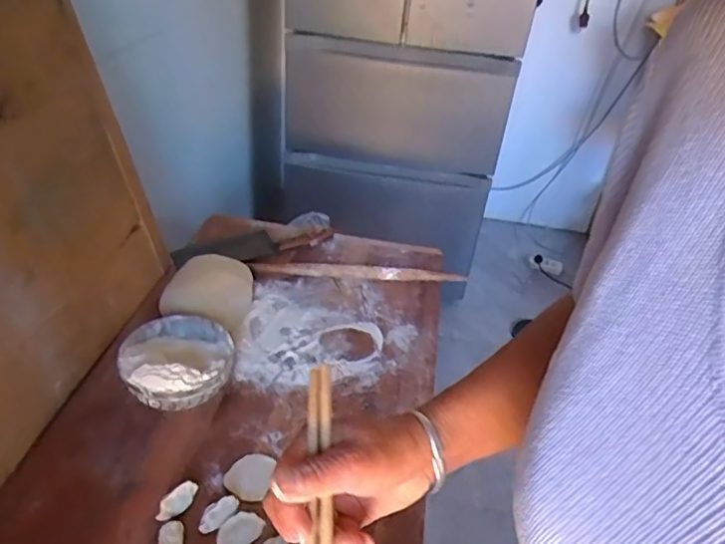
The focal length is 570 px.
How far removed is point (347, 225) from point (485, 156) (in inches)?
18.13

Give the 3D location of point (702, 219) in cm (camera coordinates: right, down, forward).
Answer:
(13.2, -2.0, 22.2)

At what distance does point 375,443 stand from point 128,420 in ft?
1.624

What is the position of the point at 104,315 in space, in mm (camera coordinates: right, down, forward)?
(-383, 64, 846)

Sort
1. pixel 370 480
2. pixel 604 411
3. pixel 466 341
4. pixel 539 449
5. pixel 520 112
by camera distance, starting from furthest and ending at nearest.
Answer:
pixel 520 112 → pixel 466 341 → pixel 370 480 → pixel 539 449 → pixel 604 411

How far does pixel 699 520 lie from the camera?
19.7 cm

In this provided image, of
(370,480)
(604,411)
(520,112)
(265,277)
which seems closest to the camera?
(604,411)

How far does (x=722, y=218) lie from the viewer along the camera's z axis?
0.214 metres

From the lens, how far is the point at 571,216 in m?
2.372

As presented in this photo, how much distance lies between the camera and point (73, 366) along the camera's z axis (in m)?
0.779

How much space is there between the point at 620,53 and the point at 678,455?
7.032 feet

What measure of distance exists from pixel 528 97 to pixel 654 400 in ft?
6.772

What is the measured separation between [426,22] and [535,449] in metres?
1.362

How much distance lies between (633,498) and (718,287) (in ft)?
0.283

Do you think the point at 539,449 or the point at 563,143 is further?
the point at 563,143

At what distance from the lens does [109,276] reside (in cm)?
86.7

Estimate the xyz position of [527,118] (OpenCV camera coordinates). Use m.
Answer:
(0.622, -0.581, 2.152)

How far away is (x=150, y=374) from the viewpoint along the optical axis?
701mm

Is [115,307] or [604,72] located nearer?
[115,307]

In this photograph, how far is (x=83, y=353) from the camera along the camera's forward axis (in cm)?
79.9

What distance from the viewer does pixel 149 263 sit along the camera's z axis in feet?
3.101

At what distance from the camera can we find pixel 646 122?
27.7cm

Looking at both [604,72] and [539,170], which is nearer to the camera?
[604,72]
